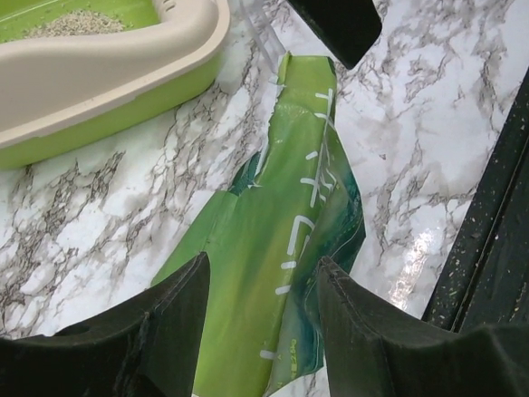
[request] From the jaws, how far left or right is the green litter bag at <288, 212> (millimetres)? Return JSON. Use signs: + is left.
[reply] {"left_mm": -12}
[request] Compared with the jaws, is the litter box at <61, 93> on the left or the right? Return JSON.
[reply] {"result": "left"}
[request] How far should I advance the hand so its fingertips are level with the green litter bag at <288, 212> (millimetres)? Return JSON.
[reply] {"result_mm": 42}
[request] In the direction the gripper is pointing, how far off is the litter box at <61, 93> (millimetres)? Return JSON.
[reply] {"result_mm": 218}
